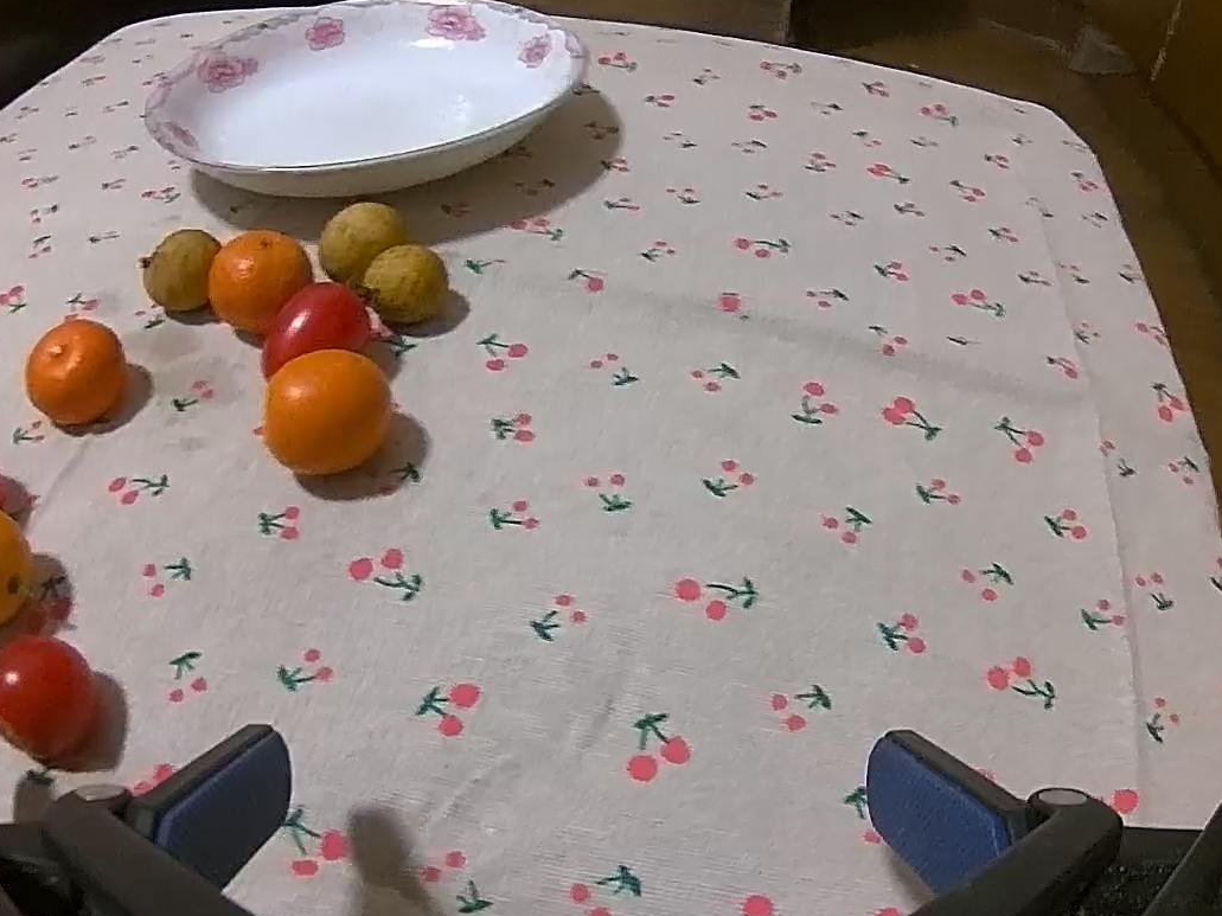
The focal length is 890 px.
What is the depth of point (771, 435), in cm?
24.7
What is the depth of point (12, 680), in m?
0.167
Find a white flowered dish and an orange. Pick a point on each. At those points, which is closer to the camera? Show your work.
White flowered dish: at (363, 96), depth ≈ 36.2 cm
Orange: at (330, 401), depth ≈ 21.5 cm
Compare the depths: 21.5 < 36.2
Closer: orange
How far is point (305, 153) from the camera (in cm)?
33.0
